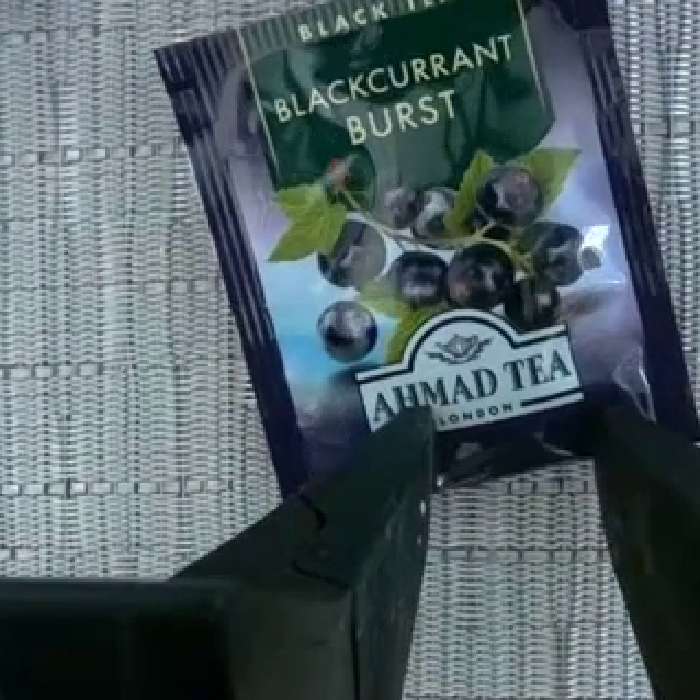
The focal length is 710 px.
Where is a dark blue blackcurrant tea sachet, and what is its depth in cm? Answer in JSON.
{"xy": [407, 130], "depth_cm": 10.5}
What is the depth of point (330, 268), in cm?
10.6
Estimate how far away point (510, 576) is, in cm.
11.6
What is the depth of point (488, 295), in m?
0.11
